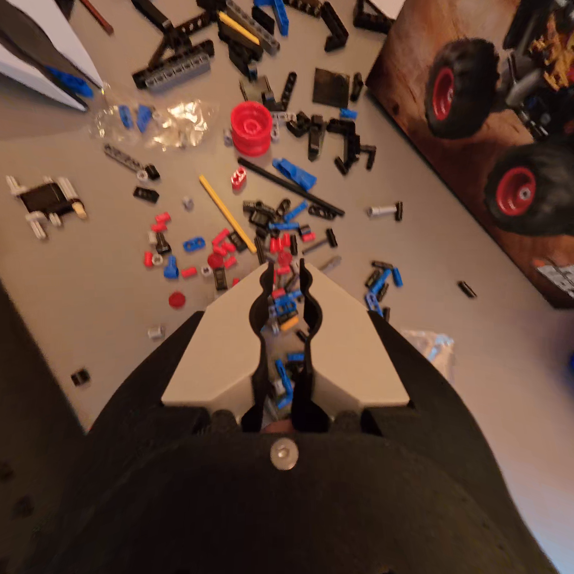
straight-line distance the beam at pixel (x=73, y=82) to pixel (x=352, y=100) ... 0.218 m
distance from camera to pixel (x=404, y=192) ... 0.212 m
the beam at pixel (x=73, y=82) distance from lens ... 0.176 m
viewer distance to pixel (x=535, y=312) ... 0.212 m
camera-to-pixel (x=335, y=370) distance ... 0.071 m
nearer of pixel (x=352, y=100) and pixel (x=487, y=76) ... pixel (x=487, y=76)
